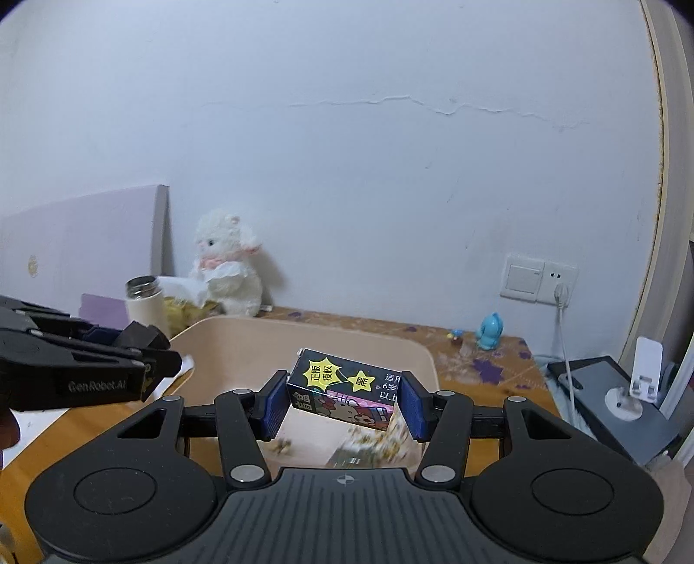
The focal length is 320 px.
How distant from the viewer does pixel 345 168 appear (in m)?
0.591

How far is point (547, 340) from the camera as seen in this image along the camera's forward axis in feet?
2.094

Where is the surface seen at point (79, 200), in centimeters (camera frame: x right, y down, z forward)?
(-80.3, -31.5, 68.2)

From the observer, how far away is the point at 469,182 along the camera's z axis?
0.555m

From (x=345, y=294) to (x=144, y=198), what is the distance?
1.796 feet

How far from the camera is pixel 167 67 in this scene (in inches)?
21.47

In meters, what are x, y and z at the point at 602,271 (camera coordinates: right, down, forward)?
(0.568, -0.077, 0.552)

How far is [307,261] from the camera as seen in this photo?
0.681 meters

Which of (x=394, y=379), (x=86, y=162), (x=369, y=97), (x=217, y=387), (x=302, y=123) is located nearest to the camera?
(x=394, y=379)

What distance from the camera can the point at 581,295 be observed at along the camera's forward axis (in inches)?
22.96

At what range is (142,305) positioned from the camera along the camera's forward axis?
1.339ft

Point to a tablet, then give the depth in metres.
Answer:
[605, 386], 0.502 metres

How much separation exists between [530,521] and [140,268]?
0.841m

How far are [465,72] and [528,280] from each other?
0.441m

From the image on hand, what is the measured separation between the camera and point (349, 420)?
0.427 feet

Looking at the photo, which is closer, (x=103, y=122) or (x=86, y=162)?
(x=103, y=122)

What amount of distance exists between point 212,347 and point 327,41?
0.607 m

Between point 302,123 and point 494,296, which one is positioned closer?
point 302,123
